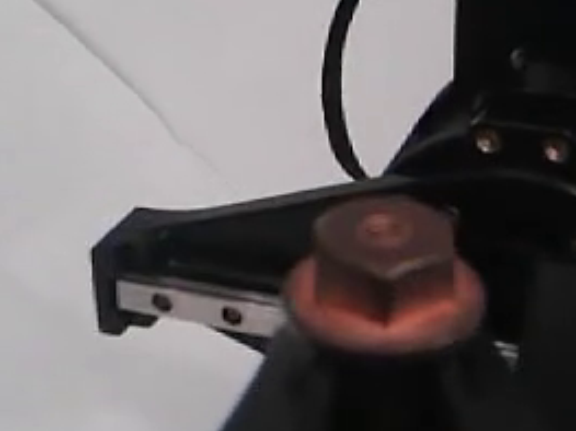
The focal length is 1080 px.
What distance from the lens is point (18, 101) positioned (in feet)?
2.346

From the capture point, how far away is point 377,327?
0.105 m

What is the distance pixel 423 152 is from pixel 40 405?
0.414 metres

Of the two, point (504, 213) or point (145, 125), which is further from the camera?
point (145, 125)

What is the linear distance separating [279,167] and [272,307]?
23.02 inches

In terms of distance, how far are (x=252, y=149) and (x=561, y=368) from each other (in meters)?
0.633

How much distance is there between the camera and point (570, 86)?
196mm

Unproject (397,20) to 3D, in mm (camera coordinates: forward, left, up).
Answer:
(711, -73, 130)

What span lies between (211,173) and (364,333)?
0.701 m

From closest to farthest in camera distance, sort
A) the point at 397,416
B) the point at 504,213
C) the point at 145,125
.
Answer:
1. the point at 397,416
2. the point at 504,213
3. the point at 145,125

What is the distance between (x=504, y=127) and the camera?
7.30 inches

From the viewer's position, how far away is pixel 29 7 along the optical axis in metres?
0.798

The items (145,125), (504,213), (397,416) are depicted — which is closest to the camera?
(397,416)

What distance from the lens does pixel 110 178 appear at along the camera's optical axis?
72.2 centimetres

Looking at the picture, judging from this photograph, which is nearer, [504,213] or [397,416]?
[397,416]

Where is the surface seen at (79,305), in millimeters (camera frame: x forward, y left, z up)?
(627, 116, -50)

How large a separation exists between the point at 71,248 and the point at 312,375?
565mm

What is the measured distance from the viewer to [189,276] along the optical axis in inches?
8.25

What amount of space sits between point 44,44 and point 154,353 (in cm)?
26.2

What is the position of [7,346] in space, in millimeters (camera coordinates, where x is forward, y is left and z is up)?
(574, 142, -66)

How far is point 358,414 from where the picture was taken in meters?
0.105

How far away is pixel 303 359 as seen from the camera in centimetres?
10.6
